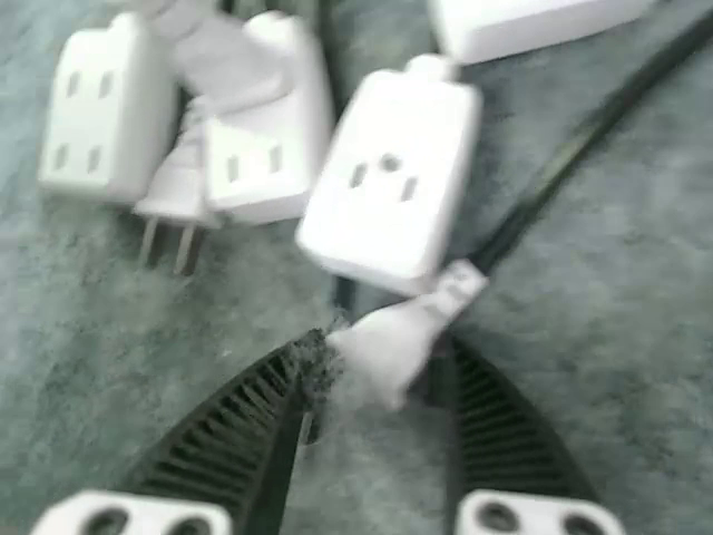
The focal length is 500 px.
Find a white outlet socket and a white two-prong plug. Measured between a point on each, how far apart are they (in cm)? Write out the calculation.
White outlet socket: at (389, 188), depth ≈ 11.4 cm
White two-prong plug: at (391, 341), depth ≈ 12.4 cm
Gap in the image plane ≈ 3.6 cm
Depth gap = 12.4 − 11.4 = 1.0 cm
Distance = √(gap in the image plane² + depth gap²) = √(3.6² + 1.0²) = 3.7 cm
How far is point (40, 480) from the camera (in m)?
0.162
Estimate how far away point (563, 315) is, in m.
0.121
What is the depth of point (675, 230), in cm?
11.5
